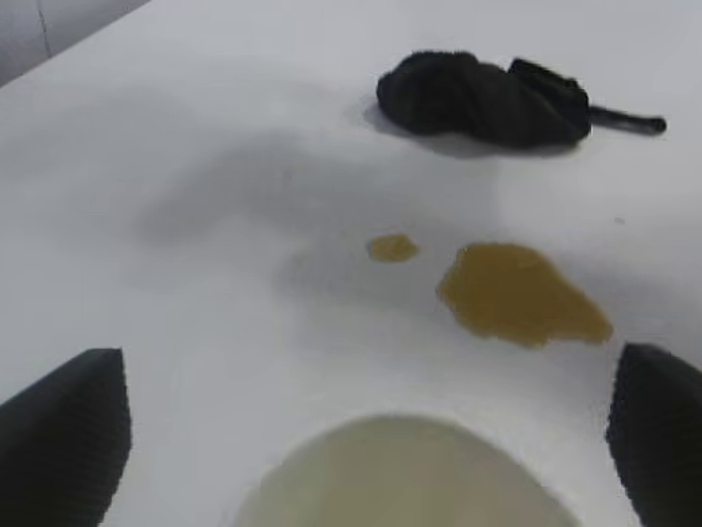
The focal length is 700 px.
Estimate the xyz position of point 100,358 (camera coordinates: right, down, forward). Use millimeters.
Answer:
(-40, 15, 115)

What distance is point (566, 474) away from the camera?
22.9 cm

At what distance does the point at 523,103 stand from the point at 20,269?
24.1 centimetres

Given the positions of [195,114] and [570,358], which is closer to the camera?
[570,358]

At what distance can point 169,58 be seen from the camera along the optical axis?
1.408ft

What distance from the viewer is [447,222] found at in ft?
1.066

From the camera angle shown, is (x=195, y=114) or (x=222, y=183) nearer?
(x=222, y=183)

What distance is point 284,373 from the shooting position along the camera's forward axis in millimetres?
251

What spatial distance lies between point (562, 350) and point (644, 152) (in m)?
0.167

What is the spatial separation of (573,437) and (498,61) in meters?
0.280

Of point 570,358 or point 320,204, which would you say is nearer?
point 570,358

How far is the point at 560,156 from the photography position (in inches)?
14.56

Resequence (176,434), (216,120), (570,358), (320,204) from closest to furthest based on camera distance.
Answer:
(176,434)
(570,358)
(320,204)
(216,120)

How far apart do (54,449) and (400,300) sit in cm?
19.4

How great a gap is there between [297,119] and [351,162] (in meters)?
0.050

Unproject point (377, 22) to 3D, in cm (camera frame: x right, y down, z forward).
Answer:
(1.9, -17.1, 48.6)

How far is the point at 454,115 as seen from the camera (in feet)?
1.178

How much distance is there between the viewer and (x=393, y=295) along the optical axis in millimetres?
286

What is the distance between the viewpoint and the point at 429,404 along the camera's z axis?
246 mm

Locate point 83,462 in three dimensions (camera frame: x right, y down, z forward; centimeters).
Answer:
(-4.0, 3.0, 10.9)

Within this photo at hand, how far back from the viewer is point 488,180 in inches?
13.84

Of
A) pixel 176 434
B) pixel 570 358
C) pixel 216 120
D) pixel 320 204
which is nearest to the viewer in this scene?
pixel 176 434

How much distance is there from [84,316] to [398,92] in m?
0.192
